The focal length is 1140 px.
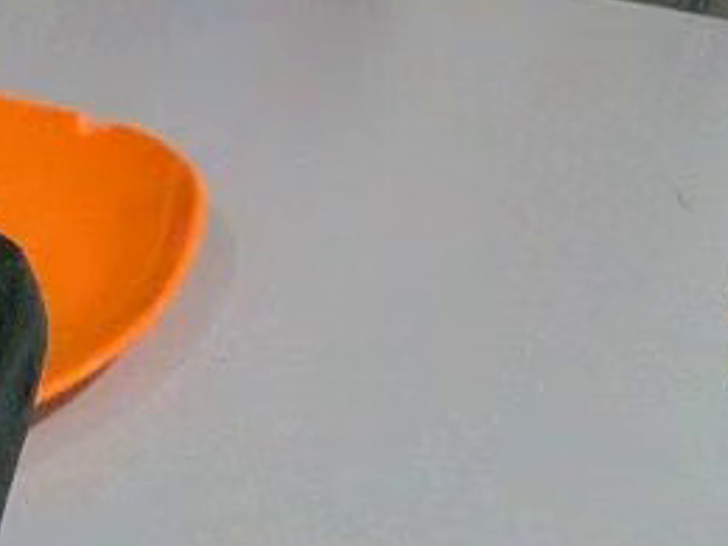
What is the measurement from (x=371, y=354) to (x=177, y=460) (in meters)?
0.07

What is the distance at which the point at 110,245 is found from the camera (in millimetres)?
315

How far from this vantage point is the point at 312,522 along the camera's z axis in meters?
0.24

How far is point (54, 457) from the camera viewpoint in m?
0.24

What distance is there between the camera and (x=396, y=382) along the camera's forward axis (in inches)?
11.40

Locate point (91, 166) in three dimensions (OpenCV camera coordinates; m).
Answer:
(-0.085, -0.033, 0.349)

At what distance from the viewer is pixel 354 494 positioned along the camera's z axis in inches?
9.80

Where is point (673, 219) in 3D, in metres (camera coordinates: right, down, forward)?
(0.118, -0.021, 0.438)

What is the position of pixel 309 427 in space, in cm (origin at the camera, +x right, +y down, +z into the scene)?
(-1.3, 3.5, 26.6)

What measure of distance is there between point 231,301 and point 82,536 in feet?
0.32

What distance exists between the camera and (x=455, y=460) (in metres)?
0.27

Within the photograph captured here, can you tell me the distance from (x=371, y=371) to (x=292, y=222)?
0.277 feet

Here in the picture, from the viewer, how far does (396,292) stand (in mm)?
332

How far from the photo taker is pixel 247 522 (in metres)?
0.23

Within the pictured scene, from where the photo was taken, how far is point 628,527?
0.840ft
